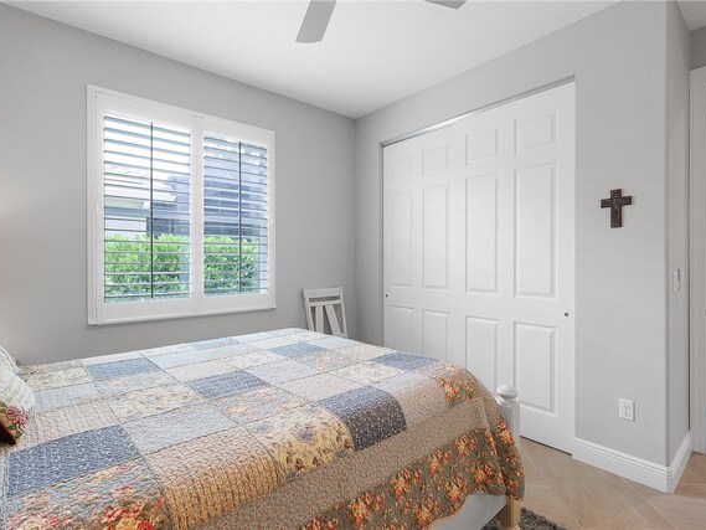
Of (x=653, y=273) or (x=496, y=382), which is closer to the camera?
(x=653, y=273)

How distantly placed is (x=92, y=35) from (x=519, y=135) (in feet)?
9.70

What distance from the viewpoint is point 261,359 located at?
1920mm

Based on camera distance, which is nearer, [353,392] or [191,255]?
[353,392]

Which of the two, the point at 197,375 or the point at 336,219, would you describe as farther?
the point at 336,219

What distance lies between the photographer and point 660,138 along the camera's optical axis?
6.87ft

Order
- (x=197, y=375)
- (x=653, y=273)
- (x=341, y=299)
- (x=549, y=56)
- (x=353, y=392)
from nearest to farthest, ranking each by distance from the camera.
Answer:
(x=353, y=392)
(x=197, y=375)
(x=653, y=273)
(x=549, y=56)
(x=341, y=299)

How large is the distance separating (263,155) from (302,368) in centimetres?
219

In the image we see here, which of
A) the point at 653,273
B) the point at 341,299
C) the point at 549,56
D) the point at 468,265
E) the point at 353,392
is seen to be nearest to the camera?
the point at 353,392

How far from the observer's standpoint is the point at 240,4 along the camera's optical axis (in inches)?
86.1

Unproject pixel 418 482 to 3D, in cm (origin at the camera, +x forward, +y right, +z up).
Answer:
(133, 23, -75)

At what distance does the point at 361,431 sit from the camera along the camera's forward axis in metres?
1.21

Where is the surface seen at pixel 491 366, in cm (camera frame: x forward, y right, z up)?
(294, 106, -78)

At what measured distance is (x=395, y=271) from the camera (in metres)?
3.71

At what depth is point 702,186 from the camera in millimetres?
2419

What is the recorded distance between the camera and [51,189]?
2.31m

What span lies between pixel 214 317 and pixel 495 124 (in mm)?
2625

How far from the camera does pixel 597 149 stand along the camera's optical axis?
233 cm

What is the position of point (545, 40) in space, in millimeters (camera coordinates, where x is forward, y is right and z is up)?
(2579, 1286, 1504)

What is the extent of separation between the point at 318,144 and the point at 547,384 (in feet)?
9.22

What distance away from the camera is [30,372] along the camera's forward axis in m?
1.68

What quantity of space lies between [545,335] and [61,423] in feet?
8.74

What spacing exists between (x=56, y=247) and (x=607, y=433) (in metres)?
3.53
